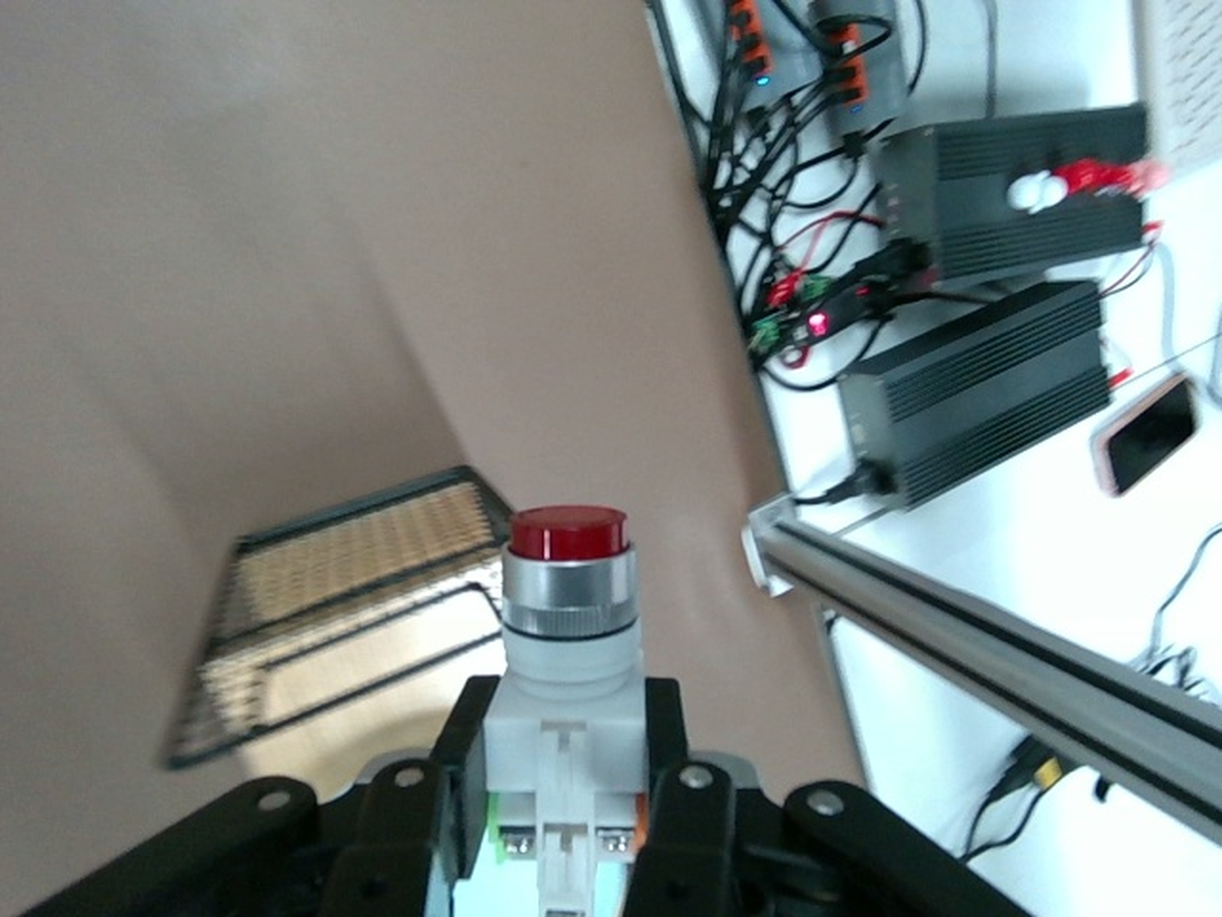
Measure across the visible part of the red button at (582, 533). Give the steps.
Real size: about 2.2 cm
Edge pixels: (512, 533), (625, 533)
Apparent size = 625 - 512 = 113 px
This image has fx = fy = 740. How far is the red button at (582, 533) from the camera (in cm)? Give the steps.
Distance = focal length * real size / apparent size = 740 * 2.2 / 113 = 14.4 cm
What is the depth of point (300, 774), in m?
0.346
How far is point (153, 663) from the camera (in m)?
0.464
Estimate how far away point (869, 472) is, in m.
0.619
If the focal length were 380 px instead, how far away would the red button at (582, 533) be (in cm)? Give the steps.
Distance = focal length * real size / apparent size = 380 * 2.2 / 113 = 7.4 cm
